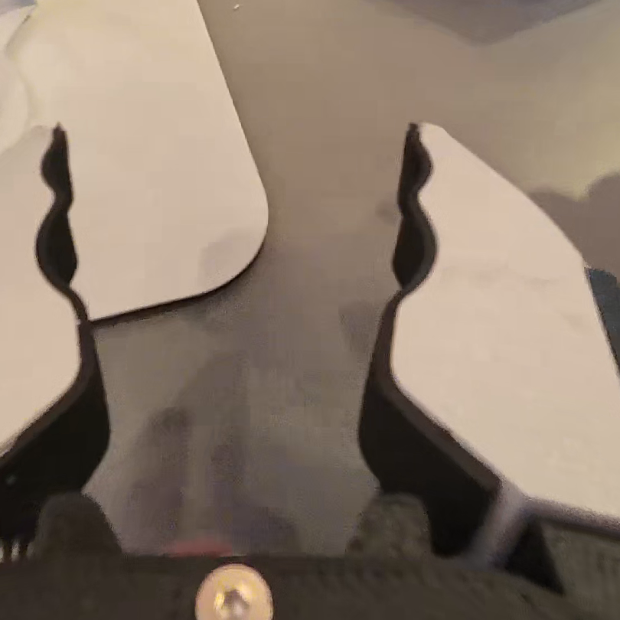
Pixel (293,359) — depth?
(a) 116 mm (b) 185 mm
b
Pixel (530,368) and pixel (557,308): distance?
12 mm.
what is distance of pixel (571,36) to the camera
(a) 487 mm (b) 250 mm (c) 129 mm (d) 66 mm
b
Camera distance of pixel (614,296)?
(a) 18 mm (b) 31 mm (c) 90 mm (d) 53 mm
c
